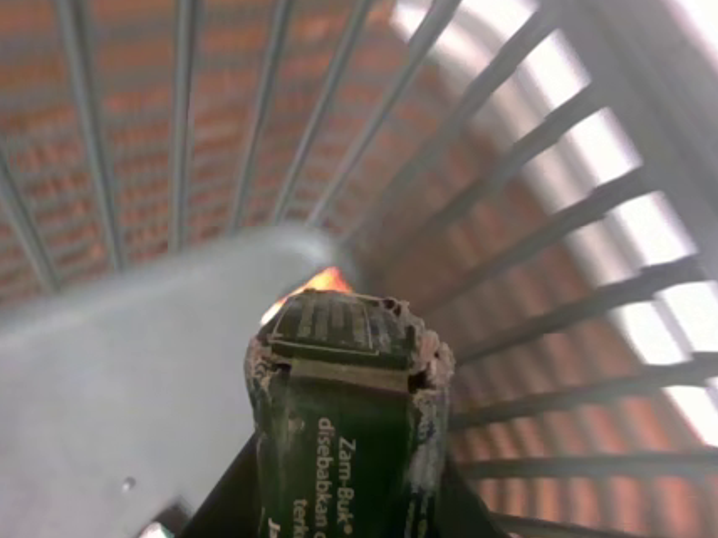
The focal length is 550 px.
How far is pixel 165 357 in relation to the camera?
1.054ft

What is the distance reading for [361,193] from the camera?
33.0 cm

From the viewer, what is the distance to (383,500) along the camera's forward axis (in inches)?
2.59

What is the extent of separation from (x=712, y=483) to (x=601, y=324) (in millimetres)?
69

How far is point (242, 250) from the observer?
1.177 ft

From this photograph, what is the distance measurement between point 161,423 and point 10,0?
0.771ft

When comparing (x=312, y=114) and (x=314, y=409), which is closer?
(x=314, y=409)

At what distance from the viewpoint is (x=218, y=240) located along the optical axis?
34.8 centimetres

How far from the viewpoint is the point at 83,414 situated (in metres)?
0.297

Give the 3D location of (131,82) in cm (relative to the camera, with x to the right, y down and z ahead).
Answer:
(-8.2, -6.7, 19.1)

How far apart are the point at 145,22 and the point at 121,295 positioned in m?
0.196

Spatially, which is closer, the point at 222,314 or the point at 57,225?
the point at 57,225

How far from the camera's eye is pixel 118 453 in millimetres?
297

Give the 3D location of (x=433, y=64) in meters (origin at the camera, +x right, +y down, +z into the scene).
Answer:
(0.033, -0.092, 0.245)

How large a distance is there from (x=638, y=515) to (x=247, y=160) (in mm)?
243

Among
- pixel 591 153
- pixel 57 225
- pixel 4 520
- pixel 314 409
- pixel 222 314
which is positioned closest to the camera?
pixel 314 409

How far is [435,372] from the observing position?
0.225 ft
